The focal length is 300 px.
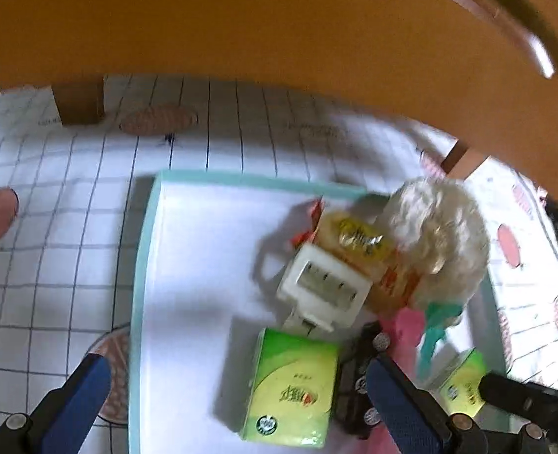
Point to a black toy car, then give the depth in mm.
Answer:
(354,375), 155 mm

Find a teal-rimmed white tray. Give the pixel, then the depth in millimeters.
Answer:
(139, 276), 154 millimeters

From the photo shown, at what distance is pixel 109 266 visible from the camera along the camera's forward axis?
174 mm

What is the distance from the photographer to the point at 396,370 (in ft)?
0.290

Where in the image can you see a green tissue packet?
(290, 388)

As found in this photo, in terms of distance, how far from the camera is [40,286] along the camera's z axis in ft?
0.495

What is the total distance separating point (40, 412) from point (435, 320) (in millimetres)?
221

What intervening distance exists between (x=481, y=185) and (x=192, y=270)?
0.416 m

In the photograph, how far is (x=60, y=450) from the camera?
0.154ft

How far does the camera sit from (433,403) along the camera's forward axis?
70mm

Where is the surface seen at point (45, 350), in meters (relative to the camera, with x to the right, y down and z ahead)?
(-0.142, 0.072, 0.133)

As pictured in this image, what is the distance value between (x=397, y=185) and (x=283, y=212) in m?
0.141

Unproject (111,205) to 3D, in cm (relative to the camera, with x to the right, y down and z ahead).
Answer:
(-12.1, -1.9, 19.7)

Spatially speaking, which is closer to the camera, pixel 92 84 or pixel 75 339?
pixel 75 339

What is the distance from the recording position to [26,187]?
7.17 inches

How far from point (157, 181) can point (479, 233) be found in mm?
236

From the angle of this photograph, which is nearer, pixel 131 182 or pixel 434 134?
pixel 131 182

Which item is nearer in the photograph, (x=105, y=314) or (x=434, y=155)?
(x=105, y=314)

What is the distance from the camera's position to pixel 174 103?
27.1 centimetres

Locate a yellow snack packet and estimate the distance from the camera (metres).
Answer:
(356,239), 0.203 metres

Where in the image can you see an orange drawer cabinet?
(238, 5)

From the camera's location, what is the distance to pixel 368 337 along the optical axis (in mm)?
168

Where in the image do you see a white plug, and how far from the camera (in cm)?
(322, 284), 17.8 cm
